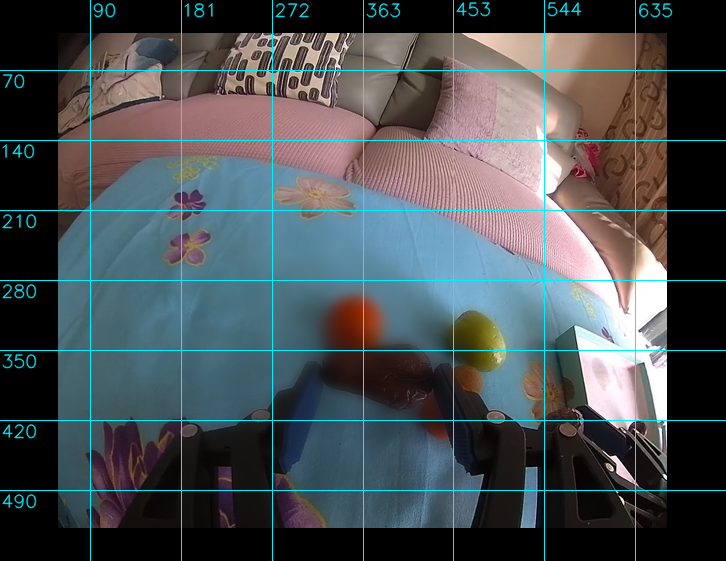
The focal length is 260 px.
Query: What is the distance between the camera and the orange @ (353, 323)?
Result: approx. 147 mm
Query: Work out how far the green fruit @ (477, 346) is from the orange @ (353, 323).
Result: approx. 92 mm
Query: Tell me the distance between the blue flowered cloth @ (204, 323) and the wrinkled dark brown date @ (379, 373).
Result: approx. 118 mm
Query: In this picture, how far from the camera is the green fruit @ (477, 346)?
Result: approx. 165 mm
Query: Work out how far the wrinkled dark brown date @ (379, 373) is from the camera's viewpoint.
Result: approx. 111 mm
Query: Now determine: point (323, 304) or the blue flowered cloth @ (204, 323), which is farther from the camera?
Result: point (323, 304)
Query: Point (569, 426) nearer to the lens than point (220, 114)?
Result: yes
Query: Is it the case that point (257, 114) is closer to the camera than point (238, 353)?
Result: no
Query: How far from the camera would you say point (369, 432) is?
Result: approx. 132 mm
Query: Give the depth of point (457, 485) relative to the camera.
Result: approx. 115 mm
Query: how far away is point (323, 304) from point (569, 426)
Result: approx. 164 mm
